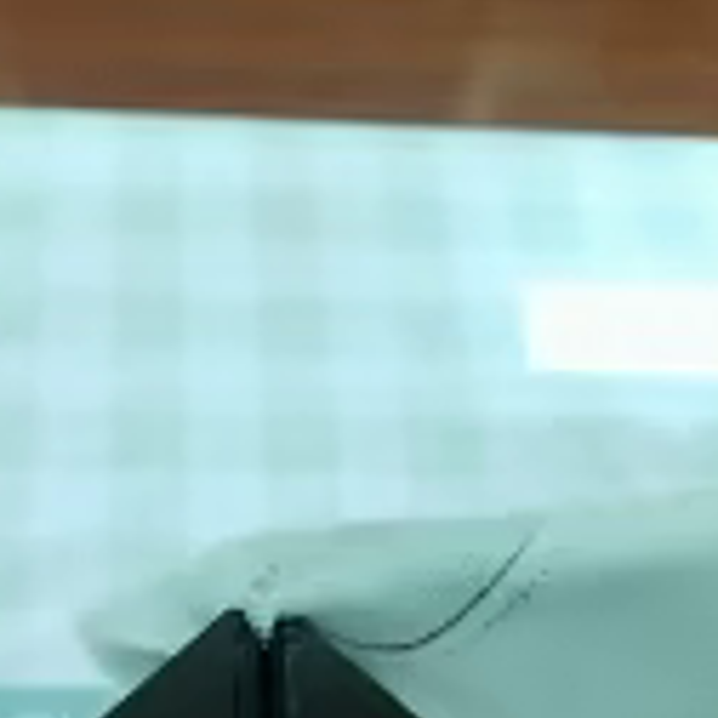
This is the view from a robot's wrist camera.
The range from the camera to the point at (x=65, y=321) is 0.718 m.
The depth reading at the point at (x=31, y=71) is 0.818 m.
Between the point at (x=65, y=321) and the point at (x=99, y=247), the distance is 0.054 m.
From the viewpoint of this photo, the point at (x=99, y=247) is 0.750 m away.
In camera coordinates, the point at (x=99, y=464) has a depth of 0.671 m.
